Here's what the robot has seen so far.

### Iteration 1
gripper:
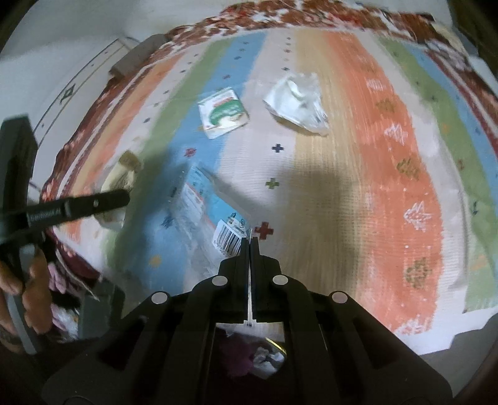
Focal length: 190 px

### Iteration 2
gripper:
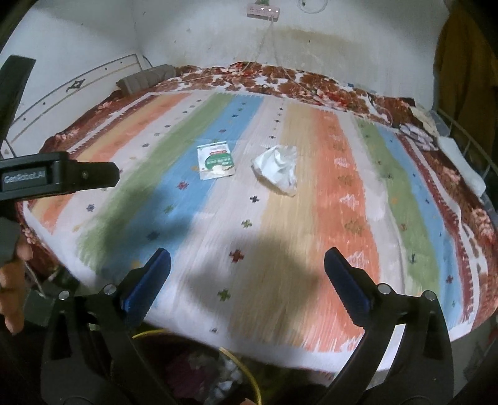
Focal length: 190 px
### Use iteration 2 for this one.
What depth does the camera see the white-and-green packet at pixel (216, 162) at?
38.1 cm

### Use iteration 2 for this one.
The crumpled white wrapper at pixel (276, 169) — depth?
32.9 cm

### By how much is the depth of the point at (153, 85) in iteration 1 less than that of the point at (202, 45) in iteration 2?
41.4 cm

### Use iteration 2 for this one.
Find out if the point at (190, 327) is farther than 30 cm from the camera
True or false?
false

